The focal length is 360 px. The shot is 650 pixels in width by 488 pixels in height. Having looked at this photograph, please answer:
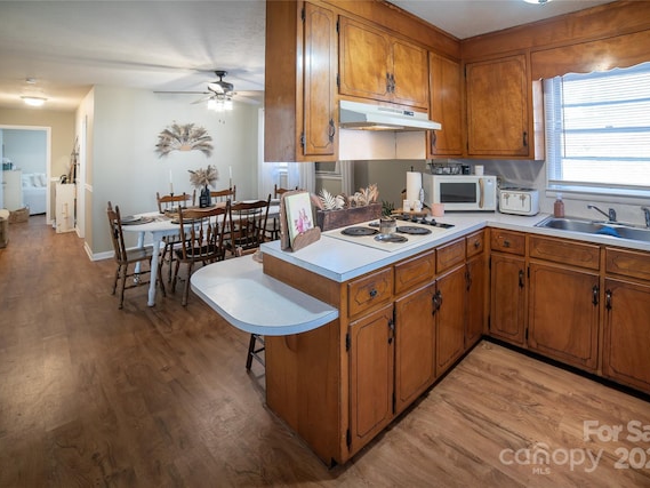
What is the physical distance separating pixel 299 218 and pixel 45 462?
1697 millimetres

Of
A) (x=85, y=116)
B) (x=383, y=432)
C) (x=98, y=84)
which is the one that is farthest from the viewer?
(x=85, y=116)

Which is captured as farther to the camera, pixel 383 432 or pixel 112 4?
pixel 112 4

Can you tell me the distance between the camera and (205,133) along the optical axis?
20.6 feet

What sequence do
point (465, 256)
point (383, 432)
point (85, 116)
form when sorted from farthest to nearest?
1. point (85, 116)
2. point (465, 256)
3. point (383, 432)

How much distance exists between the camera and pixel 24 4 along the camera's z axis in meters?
2.61

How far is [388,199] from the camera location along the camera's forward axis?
400cm

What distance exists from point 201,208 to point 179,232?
26.8 inches

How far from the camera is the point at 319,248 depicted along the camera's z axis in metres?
1.90

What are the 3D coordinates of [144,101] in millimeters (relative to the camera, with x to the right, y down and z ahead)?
(-2762, -2191, 5617)

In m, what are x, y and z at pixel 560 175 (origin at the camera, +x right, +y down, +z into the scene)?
(1.96, -0.57, 2.94)

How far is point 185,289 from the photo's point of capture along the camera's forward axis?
401cm

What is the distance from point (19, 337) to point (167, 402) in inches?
71.9

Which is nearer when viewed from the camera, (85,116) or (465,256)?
(465,256)

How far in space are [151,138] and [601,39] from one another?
572 centimetres

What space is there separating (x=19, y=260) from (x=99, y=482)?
534 centimetres

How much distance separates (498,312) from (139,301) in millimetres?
3498

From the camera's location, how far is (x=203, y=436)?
1.92 m

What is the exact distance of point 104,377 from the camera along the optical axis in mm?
2481

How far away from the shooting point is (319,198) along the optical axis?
2401 millimetres

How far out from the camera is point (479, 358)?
8.50 feet

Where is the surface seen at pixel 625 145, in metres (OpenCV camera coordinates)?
(2.22, -0.73, 2.59)

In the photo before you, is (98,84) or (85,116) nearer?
(98,84)
